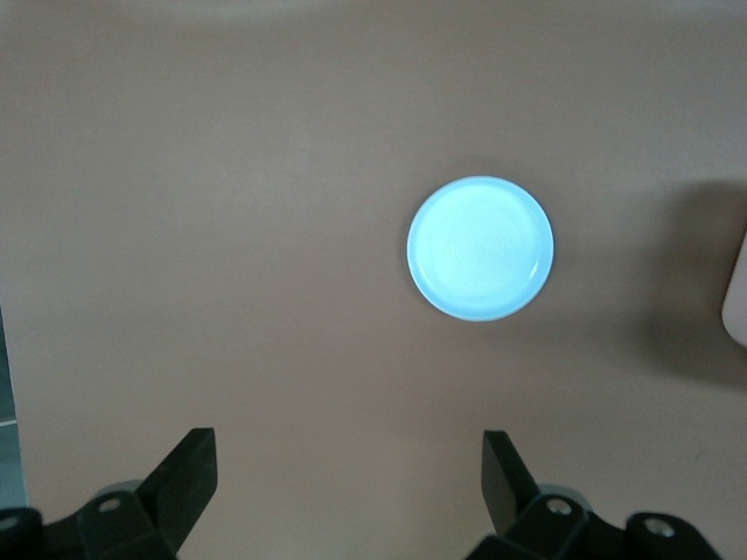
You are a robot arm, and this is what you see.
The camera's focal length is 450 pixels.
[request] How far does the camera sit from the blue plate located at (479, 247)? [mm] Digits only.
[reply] 597
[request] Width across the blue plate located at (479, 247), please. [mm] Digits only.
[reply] 189
